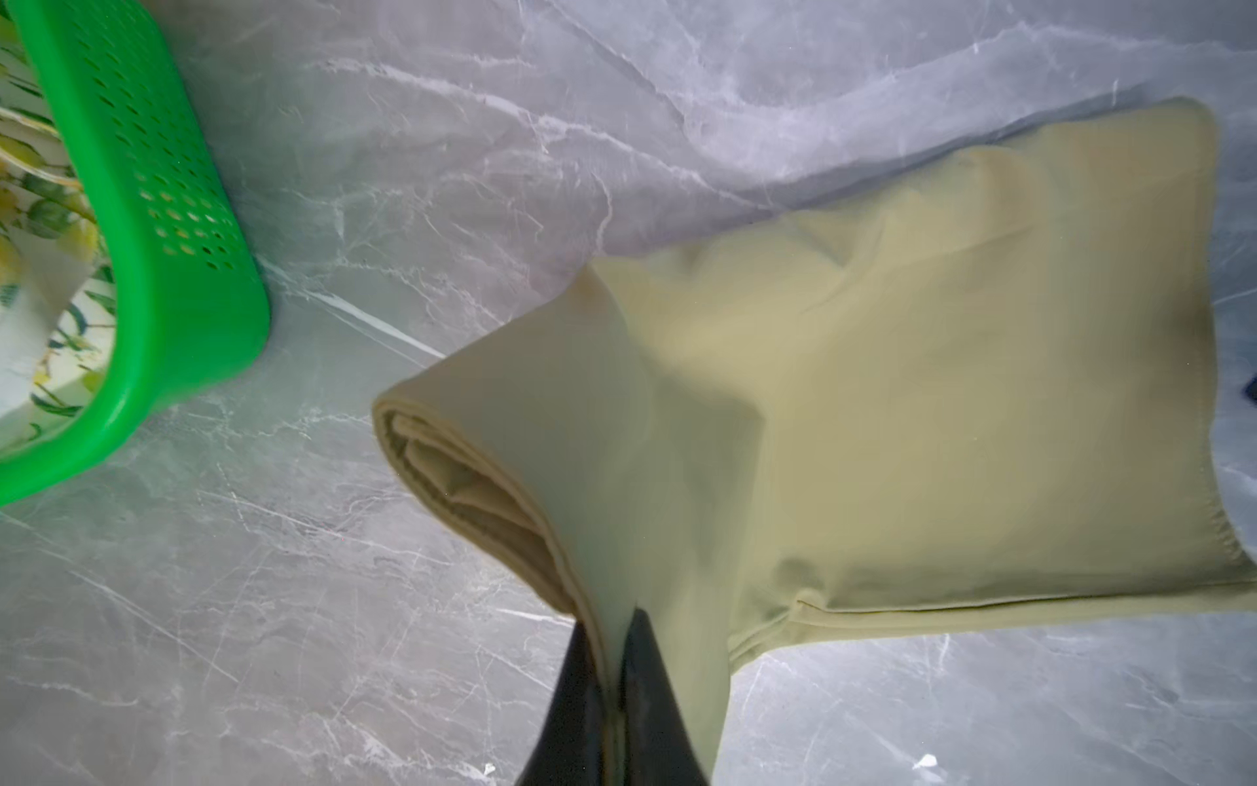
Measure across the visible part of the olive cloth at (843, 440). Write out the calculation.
Physical span ~ 21.7 cm
Opposite edges: (777, 217), (901, 635)
Apparent span = sqrt((901 - 777)**2 + (635 - 217)**2) = 436 px
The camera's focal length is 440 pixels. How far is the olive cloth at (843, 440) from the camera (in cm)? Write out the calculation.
Depth = focal length * physical span / apparent span = 440 * 21.7 / 436 = 21.9 cm
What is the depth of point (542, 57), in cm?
23.0
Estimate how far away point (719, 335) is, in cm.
23.0
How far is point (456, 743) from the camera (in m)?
0.259
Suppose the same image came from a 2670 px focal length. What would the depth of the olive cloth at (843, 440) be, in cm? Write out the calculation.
Depth = focal length * physical span / apparent span = 2670 * 21.7 / 436 = 132.9 cm
